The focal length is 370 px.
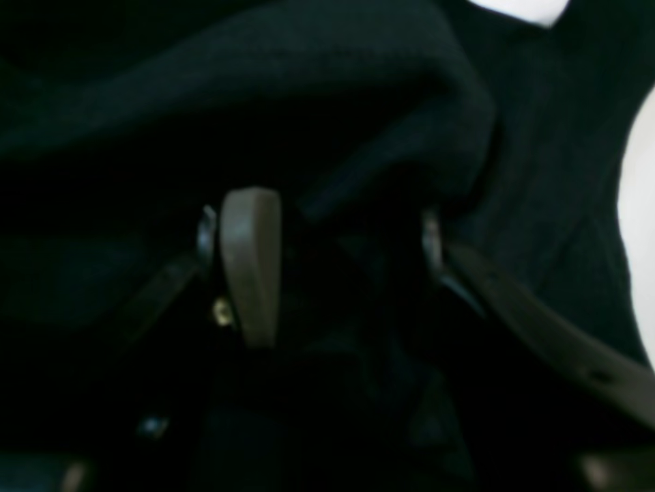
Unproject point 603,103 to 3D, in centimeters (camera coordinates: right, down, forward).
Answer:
(8.8, -4.5, 11.7)

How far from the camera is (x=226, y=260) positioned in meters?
0.084

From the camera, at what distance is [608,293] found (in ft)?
0.383

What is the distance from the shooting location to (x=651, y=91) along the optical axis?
0.120 m

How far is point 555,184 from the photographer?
4.61 inches

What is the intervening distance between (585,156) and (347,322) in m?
0.091

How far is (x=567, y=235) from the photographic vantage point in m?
0.116

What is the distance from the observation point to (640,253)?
12.4cm

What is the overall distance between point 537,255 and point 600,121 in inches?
1.84

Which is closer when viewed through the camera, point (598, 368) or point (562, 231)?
point (598, 368)

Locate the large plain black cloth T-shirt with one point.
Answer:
(372, 102)

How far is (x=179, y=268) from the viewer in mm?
83

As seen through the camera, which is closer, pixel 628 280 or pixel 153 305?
pixel 153 305

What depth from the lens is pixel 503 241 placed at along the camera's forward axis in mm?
116

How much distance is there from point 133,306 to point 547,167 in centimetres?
12.2

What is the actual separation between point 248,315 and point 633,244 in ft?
0.416

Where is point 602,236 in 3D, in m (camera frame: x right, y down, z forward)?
(0.086, -0.003, 0.116)
